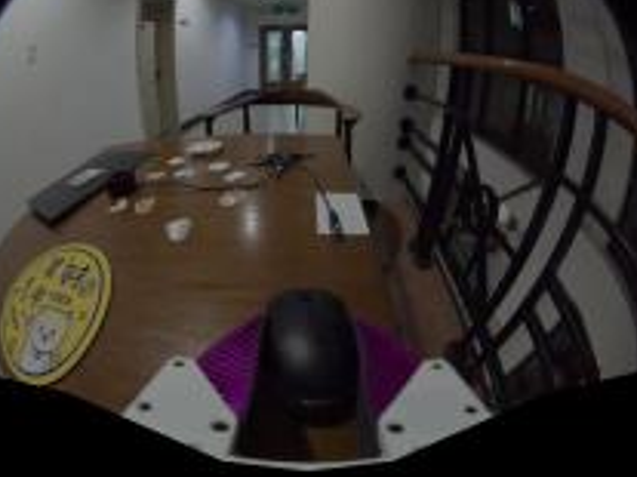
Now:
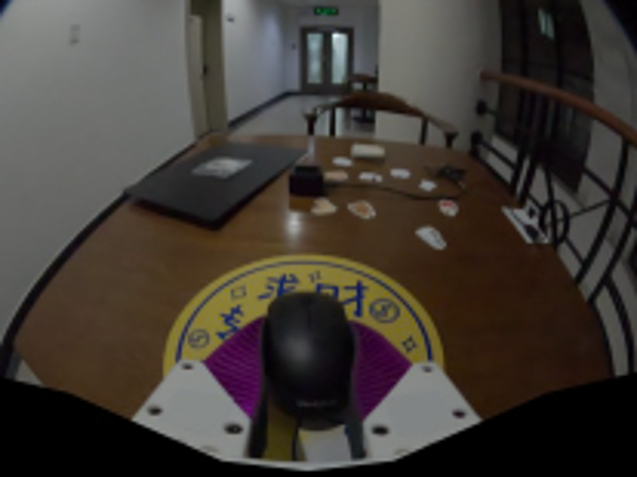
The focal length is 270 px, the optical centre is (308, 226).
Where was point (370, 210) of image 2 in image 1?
[149, 206]
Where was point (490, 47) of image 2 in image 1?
[423, 29]
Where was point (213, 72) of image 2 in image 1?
[166, 76]
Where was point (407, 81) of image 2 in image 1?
[331, 72]
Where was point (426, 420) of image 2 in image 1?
on the gripper
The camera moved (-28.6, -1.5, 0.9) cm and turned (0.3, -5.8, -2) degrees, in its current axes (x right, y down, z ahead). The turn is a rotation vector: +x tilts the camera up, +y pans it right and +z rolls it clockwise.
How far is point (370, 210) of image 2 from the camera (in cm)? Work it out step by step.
In image 1: (149, 206)
Lens distortion: too large to triangulate
Depth ~ 36.5 cm
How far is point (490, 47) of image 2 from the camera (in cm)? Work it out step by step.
In image 1: (423, 29)
Lens distortion: too large to triangulate
Depth ~ 100.0 cm
